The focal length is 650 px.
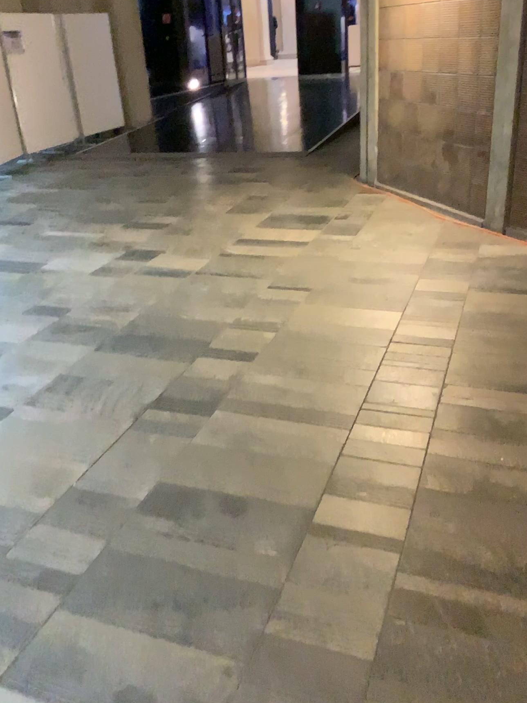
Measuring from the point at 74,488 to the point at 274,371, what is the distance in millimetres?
1097

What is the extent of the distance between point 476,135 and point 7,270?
3.59m

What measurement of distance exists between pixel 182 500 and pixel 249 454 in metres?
0.35

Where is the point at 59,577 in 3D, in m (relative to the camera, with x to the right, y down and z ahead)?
(-0.63, 0.69, 2.01)

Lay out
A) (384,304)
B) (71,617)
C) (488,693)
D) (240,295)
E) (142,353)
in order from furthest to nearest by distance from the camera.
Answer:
(240,295)
(384,304)
(142,353)
(71,617)
(488,693)

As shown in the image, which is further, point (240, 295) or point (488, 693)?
point (240, 295)

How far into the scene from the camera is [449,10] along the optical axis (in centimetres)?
466

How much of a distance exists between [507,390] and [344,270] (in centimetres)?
171

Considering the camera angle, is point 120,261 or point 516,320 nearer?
point 516,320

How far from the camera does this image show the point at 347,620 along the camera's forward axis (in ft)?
5.89

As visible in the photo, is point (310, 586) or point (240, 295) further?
point (240, 295)

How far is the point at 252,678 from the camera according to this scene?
166 cm

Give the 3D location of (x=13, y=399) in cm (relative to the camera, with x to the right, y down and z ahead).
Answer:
(-117, 23, 305)

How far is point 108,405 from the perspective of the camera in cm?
293

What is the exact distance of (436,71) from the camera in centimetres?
493

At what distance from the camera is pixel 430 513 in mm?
2158

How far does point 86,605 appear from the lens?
75.0 inches

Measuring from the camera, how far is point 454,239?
471 cm

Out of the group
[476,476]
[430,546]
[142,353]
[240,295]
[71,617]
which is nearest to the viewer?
[71,617]

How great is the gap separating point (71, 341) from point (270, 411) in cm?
137

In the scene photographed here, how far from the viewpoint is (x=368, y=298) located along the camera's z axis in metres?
3.83

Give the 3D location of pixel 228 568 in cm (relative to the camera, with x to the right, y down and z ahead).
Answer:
(-11, 66, 200)

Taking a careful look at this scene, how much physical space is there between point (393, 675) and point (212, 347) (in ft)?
6.58
